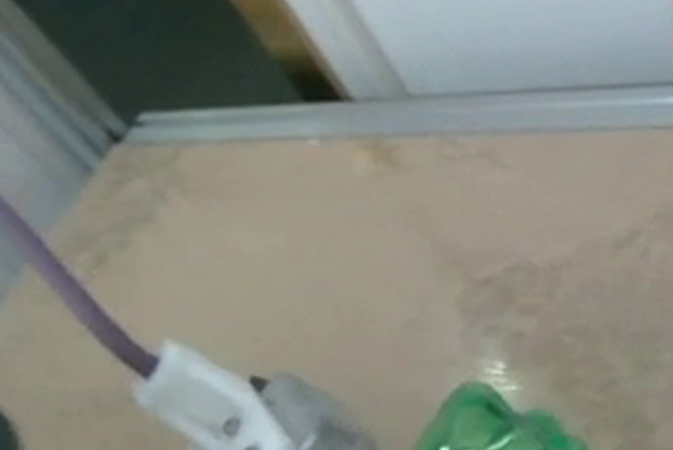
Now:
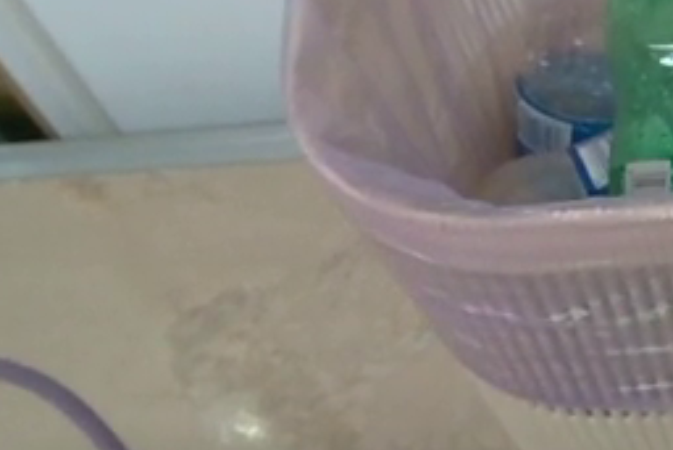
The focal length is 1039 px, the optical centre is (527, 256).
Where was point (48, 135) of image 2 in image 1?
[342, 96]
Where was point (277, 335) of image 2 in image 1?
[569, 312]
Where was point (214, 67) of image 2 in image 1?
[505, 32]
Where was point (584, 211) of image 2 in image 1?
out of view
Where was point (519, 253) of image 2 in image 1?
out of view
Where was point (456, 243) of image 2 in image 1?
out of view
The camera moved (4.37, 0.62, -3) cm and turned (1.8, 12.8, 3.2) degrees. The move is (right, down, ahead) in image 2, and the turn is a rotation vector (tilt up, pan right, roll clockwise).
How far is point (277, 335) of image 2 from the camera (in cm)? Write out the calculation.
Same point in image 1: (569, 312)
Lens distortion: small
Corrected for the turn = (569, 312) rotated by (-1.8, -12.8, -3.2) degrees = (339, 350)
Shift in x = 339 - 277 = 62 px
Pixels from centre = 339 - 527 = -188 px
Depth = (focal length * move right - pixels from centre * move ahead) / shift = (1039 * 4.37 - (-188) * (-3)) / 62 = (4540.43 - 564) / 62 = 3976.43 / 62 = 64.1 cm
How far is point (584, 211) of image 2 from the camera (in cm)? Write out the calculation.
Same point in image 1: out of view, so can't triangulate
Depth: about 22.2 cm
